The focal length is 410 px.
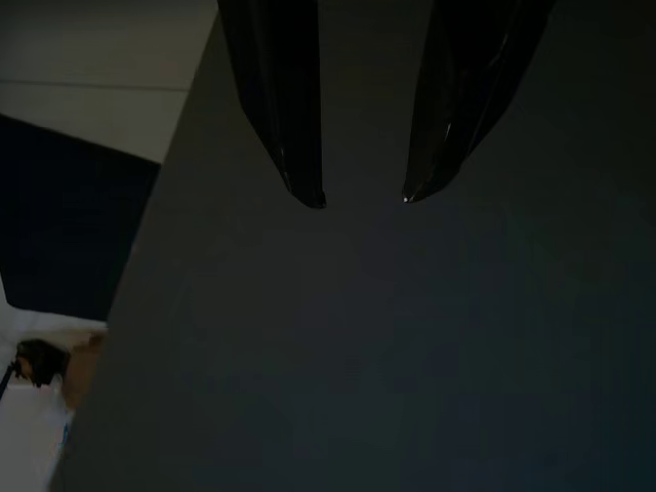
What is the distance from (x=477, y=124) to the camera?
75 millimetres

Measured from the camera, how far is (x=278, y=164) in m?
0.086

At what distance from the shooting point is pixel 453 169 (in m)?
0.090

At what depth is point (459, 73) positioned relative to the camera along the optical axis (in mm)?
69

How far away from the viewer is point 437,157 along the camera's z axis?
0.084 meters

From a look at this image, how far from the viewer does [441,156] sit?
8.3cm

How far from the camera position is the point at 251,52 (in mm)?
66

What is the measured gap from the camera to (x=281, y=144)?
0.259 ft

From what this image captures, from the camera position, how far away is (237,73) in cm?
7.6
